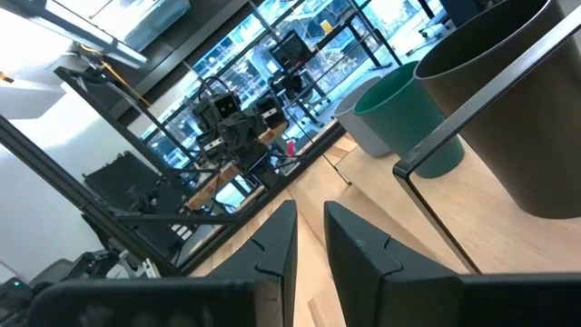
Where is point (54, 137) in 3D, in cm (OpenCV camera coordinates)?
(-281.1, -29.3, 349.3)

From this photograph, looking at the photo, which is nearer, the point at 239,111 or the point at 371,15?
the point at 239,111

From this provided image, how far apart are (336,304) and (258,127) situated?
38.5 centimetres

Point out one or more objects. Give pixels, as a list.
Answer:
- black cup [508, 100]

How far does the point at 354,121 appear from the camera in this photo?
15.40 inches

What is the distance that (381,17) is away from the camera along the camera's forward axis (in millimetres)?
4171

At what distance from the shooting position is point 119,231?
2.395 feet

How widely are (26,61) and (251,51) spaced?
8.484ft

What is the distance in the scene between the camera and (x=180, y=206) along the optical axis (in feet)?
6.29

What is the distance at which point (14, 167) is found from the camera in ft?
10.35

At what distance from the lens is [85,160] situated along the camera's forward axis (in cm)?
357.1

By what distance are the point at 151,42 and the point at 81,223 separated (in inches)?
101.46

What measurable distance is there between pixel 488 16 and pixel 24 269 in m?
4.36

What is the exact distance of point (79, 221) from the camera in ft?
10.93

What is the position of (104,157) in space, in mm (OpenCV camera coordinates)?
(-2284, -56, 3633)

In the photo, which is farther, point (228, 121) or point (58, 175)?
point (58, 175)

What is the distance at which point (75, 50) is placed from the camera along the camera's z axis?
11.890 ft

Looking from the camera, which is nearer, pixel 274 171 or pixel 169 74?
pixel 274 171
